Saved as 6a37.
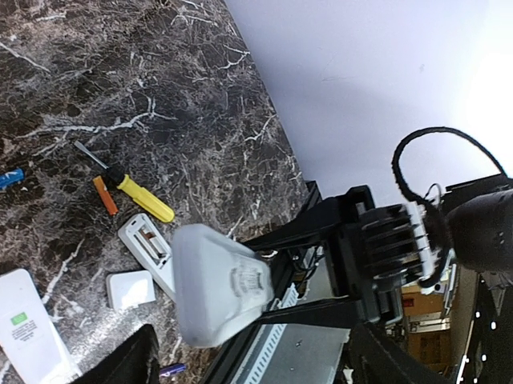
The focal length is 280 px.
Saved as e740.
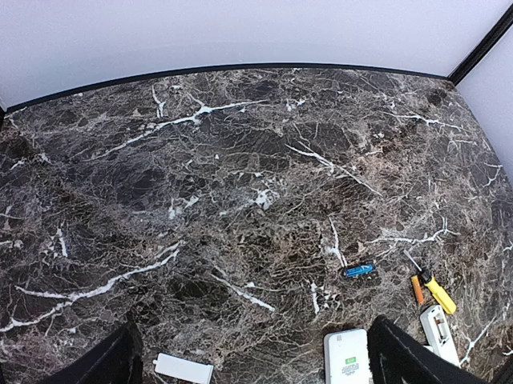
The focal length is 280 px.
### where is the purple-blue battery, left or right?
Right

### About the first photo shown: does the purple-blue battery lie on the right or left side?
Left

